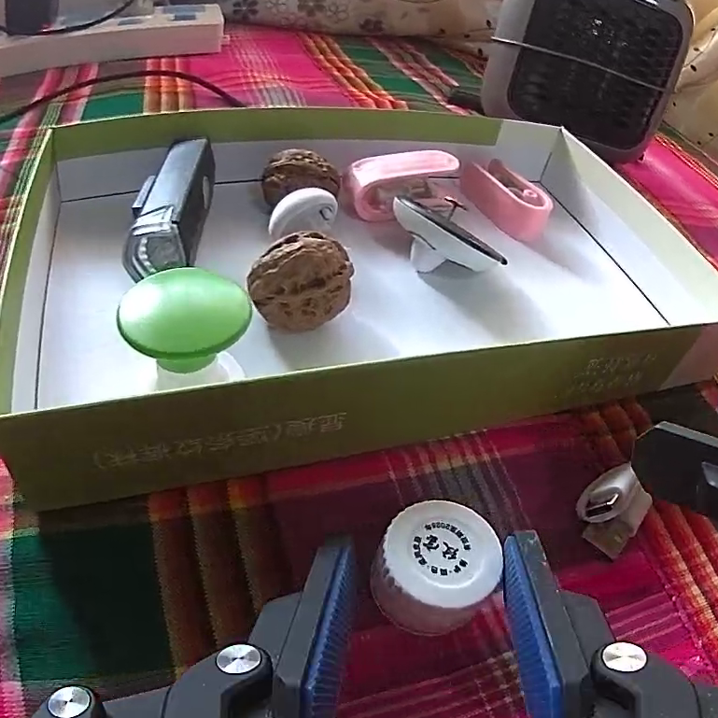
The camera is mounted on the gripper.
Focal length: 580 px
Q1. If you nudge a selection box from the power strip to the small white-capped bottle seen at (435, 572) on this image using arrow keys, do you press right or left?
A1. Right

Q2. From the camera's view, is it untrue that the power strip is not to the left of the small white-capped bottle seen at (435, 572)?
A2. Yes

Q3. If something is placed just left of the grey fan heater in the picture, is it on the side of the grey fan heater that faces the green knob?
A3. Yes

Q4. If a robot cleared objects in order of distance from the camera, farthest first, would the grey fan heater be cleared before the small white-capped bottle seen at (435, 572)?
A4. Yes

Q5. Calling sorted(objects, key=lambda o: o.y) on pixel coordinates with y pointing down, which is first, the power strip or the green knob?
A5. The power strip

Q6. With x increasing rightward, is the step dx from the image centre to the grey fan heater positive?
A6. Yes

